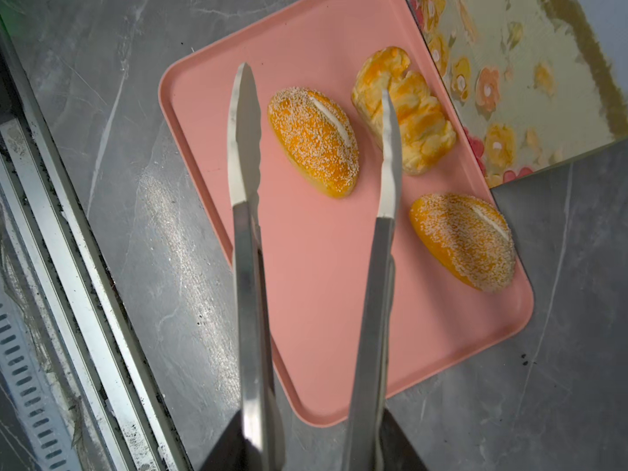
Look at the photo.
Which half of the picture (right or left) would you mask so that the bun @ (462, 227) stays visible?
left
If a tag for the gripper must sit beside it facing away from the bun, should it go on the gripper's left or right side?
left
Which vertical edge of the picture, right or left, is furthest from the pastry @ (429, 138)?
left
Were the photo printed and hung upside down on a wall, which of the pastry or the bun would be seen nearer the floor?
the pastry
